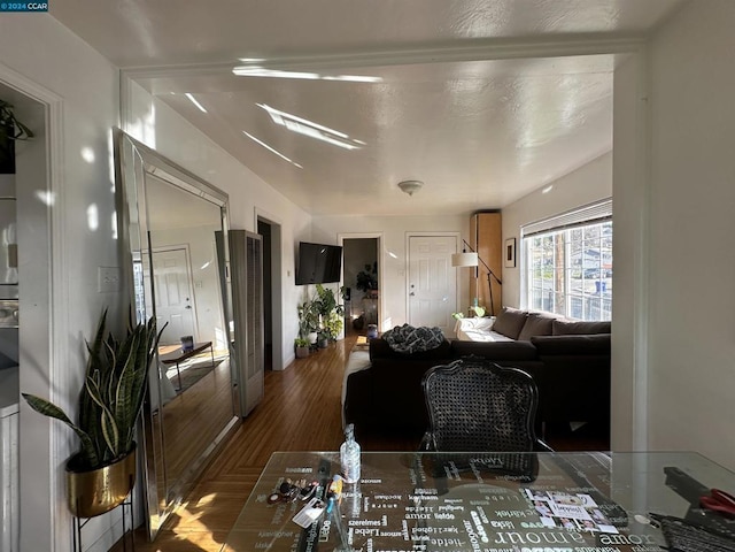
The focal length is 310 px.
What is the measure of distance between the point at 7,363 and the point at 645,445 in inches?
128

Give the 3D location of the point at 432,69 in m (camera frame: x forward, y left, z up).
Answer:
(1.52, -0.32, 1.02)

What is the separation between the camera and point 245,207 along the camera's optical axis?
3119mm

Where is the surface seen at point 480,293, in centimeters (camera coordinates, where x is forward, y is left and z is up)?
(568, -210, -33)

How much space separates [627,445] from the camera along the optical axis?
1.55 m

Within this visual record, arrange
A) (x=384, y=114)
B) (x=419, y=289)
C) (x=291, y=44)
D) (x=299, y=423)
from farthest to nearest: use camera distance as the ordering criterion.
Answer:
1. (x=419, y=289)
2. (x=299, y=423)
3. (x=384, y=114)
4. (x=291, y=44)

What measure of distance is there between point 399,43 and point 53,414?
6.87 ft

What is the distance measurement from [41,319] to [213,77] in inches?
52.4

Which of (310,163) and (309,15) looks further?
(310,163)

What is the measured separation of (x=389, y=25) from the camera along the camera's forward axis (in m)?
1.32

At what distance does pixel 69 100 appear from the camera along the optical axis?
1315mm

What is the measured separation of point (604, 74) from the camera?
173 cm

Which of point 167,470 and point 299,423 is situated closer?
point 167,470

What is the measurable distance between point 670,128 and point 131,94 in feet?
8.50

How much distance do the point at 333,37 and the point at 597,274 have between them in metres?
3.31

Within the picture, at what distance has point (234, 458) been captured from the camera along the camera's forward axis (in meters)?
2.22

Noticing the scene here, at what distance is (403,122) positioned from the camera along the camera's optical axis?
2254 mm

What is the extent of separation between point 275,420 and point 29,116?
254 centimetres

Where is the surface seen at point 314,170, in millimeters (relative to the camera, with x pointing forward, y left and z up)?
(3293, 574, 1129)

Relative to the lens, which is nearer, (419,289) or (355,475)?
(355,475)

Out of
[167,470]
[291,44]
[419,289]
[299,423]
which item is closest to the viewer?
[291,44]

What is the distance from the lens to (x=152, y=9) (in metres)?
1.22

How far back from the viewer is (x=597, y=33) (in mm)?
1396
